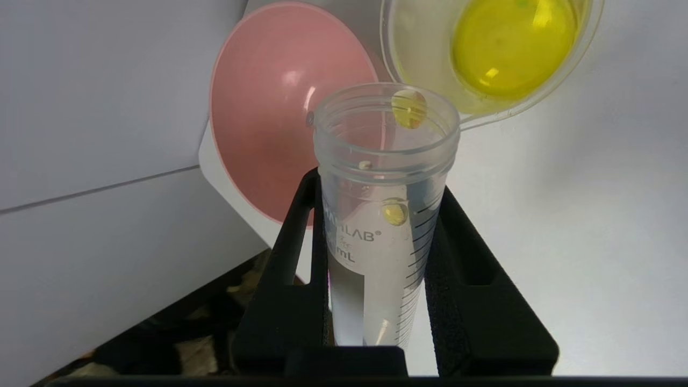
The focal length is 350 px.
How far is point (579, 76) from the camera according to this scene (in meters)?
0.210

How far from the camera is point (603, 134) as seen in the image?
211 mm

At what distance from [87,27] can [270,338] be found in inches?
10.48

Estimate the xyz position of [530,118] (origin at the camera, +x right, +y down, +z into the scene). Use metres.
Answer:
(0.126, -0.048, 0.229)

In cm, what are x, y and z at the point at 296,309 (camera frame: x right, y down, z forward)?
(-0.9, 2.5, 7.2)

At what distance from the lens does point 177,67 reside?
306 mm

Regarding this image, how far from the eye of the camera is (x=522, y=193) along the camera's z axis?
0.798 ft

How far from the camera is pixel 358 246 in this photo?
0.095m

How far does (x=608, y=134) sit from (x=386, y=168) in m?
0.202

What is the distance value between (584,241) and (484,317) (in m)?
0.212

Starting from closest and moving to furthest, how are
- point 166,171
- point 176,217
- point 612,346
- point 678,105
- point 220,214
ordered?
point 678,105
point 612,346
point 166,171
point 176,217
point 220,214

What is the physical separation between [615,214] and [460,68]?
0.446ft

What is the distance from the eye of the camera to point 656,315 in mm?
221

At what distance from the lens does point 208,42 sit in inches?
12.32

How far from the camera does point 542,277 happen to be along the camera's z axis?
25.1cm

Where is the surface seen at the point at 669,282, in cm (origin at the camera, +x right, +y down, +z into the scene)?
(20.4, 5.7, 21.3)

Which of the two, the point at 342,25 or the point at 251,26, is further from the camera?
the point at 251,26

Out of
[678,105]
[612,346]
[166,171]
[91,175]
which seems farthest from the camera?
[166,171]

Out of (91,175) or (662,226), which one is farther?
(91,175)

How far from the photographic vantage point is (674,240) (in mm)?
207

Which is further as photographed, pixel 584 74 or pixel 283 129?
pixel 283 129

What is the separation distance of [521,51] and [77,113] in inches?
12.67
